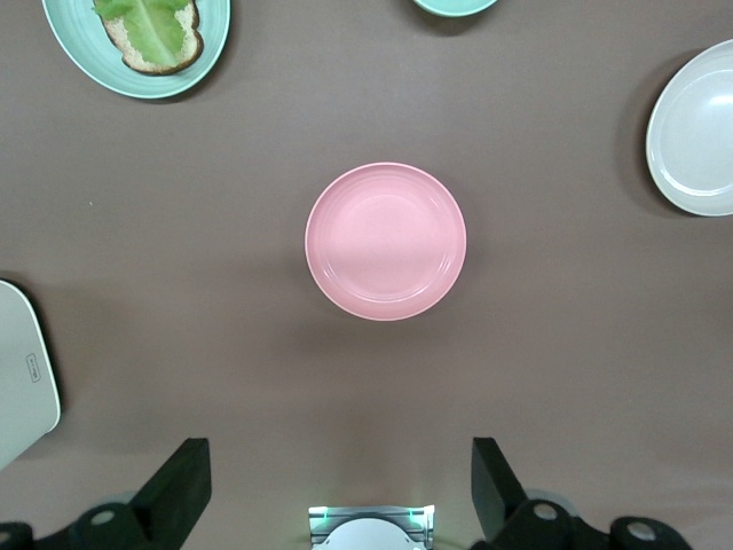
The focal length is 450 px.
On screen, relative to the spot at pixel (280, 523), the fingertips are higher.
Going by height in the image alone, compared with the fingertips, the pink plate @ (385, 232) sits higher.
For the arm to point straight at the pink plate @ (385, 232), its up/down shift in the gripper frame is 9 cm up.
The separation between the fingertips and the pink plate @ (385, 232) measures 42 cm.
